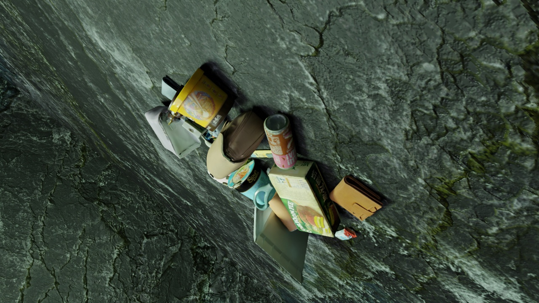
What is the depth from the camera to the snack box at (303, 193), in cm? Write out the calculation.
Opposite edges: (295, 163), (333, 237)
True span parallel to the image plane ≈ 21.6 cm
Apparent span = √((333 - 295)² + (237 - 163)²) = 83 px
Focal length ≈ 390 px
Depth = focal length × true span / apparent span = 390 × 21.6 / 83 = 101.5 cm
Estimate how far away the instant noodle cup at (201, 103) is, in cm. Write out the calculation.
Opposite edges: (183, 86), (223, 120)
True span parallel to the image plane ≈ 12.4 cm
Apparent span = √((223 - 183)² + (120 - 86)²) = 52 px
Depth = focal length × true span / apparent span = 390 × 12.4 / 52 = 93.0 cm
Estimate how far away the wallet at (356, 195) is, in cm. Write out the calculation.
Opposite edges: (337, 184), (375, 212)
True span parallel to the image plane ≈ 11.2 cm
Apparent span = √((375 - 337)² + (212 - 184)²) = 47 px
Depth = focal length × true span / apparent span = 390 × 11.2 / 47 = 92.9 cm
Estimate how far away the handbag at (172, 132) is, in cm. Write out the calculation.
Opposite edges: (152, 108), (189, 153)
True span parallel to the image plane ≈ 17.6 cm
Apparent span = √((189 - 152)² + (153 - 108)²) = 58 px
Depth = focal length × true span / apparent span = 390 × 17.6 / 58 = 118.3 cm
